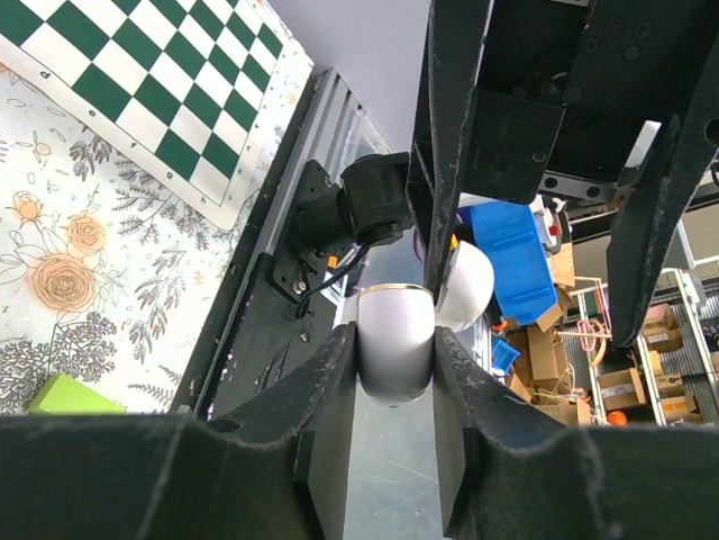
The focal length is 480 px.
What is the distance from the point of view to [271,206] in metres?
0.548

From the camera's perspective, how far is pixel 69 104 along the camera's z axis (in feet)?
1.260

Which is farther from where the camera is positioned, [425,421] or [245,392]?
[425,421]

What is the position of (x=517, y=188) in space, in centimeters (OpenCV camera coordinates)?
(7.2, -3.7, 21.4)

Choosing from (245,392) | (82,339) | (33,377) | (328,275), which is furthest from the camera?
(328,275)

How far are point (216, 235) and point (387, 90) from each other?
436 millimetres

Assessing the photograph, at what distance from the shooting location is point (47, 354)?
323mm

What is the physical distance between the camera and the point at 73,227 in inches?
14.21

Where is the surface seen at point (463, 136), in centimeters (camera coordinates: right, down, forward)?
(3.7, -4.7, 16.9)

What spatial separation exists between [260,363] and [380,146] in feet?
1.570

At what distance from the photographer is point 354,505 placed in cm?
50.9

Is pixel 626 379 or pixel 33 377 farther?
pixel 626 379

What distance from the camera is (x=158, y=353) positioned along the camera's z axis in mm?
385

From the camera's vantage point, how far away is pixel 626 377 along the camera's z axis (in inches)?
140.95

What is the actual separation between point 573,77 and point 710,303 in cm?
427.1

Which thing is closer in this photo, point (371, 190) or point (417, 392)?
point (417, 392)

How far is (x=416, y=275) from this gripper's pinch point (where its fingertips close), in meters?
0.647

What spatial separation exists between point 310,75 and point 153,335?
0.516m

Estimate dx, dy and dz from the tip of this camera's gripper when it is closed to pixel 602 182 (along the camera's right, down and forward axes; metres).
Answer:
(0.098, -0.059, 0.059)

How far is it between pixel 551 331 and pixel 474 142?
143.66 inches

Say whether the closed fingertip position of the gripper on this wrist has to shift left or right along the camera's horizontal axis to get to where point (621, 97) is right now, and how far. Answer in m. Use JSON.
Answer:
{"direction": "right", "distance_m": 0.091}

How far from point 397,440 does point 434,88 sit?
52.3 cm

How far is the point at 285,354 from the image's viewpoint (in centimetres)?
49.1

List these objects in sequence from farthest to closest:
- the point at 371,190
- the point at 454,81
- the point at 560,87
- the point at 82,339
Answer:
1. the point at 371,190
2. the point at 82,339
3. the point at 560,87
4. the point at 454,81

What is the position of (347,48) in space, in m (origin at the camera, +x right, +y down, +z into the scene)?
(-0.016, -0.331, 0.728)

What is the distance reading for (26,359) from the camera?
12.33 inches

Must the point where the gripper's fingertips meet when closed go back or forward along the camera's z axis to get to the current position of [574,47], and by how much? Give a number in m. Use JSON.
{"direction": "forward", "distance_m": 0.032}
